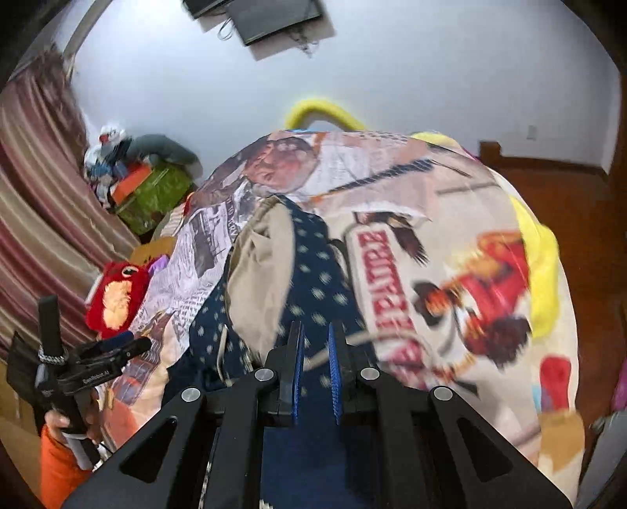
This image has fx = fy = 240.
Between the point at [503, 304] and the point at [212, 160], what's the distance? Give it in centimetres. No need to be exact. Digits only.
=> 166
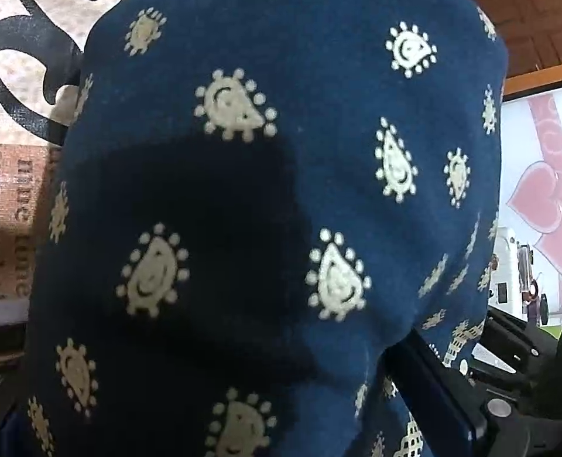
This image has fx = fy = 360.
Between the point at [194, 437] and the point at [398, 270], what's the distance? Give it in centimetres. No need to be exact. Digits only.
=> 5
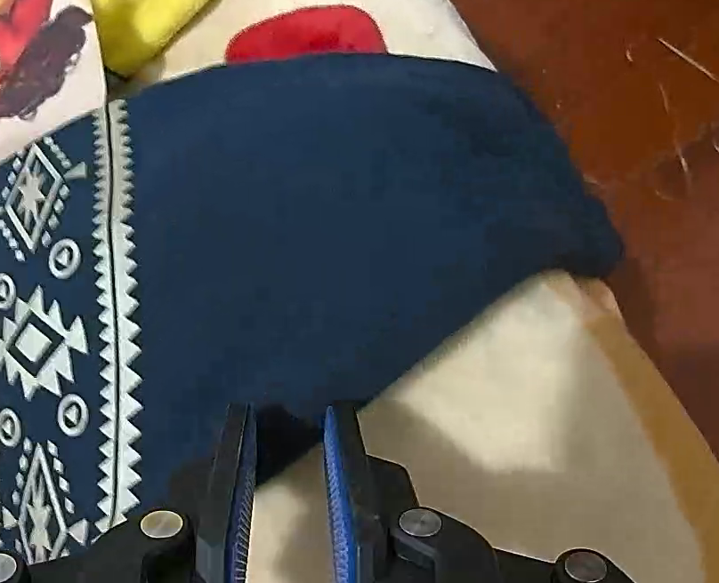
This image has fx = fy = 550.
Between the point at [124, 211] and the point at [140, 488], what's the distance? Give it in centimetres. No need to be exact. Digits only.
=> 8
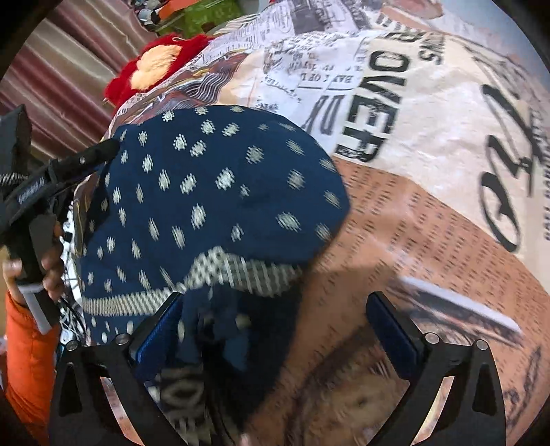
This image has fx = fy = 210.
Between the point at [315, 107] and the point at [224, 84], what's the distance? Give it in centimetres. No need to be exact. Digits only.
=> 13
